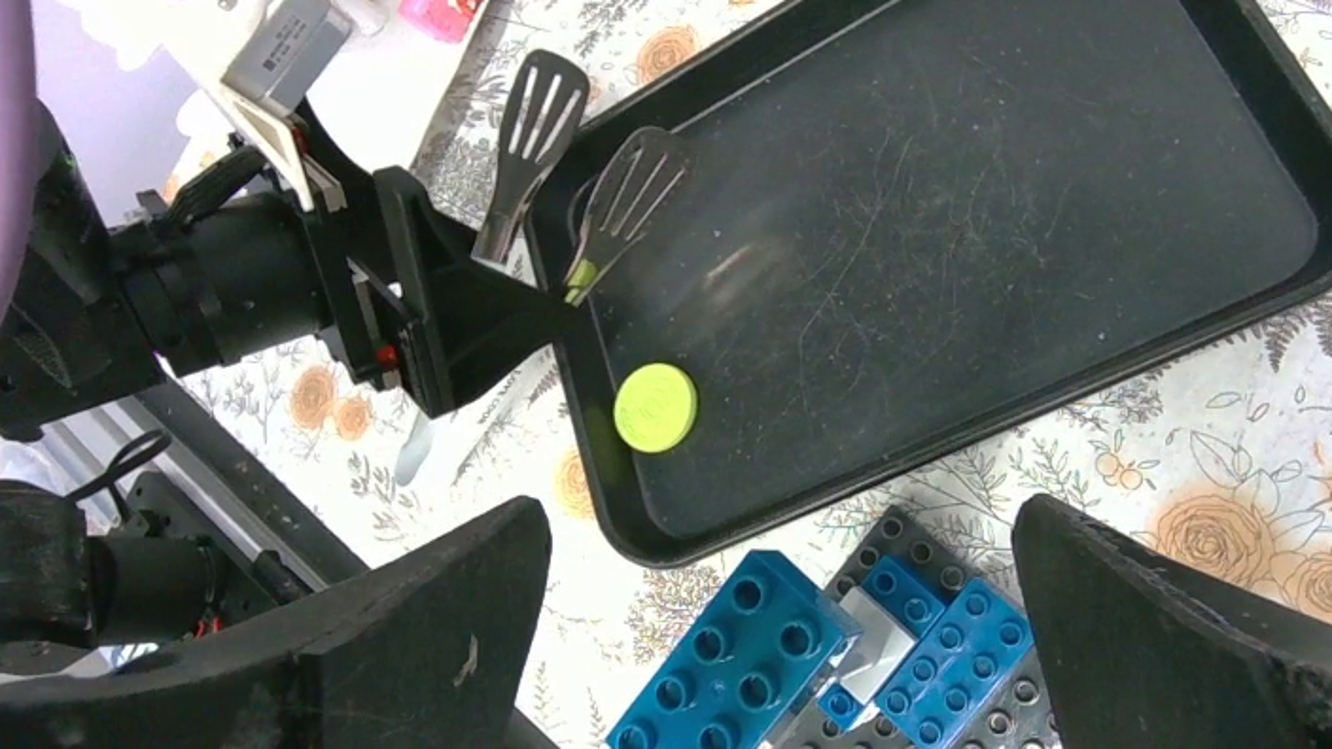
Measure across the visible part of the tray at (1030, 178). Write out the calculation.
Physical size ≈ 34.1 cm
Opposite edges: (559, 352), (1281, 45)
Size in pixels = sqrt((1281 - 559)^2 + (352 - 45)^2) = 785 px
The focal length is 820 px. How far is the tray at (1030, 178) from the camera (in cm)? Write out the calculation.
Distance = focal length * physical size / size in pixels = 820 * 34.1 / 785 = 35.6 cm
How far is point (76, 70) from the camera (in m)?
0.59
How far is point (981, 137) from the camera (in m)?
0.38
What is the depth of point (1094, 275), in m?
0.34
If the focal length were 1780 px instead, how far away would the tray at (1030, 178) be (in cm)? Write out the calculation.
Distance = focal length * physical size / size in pixels = 1780 * 34.1 / 785 = 77.3 cm
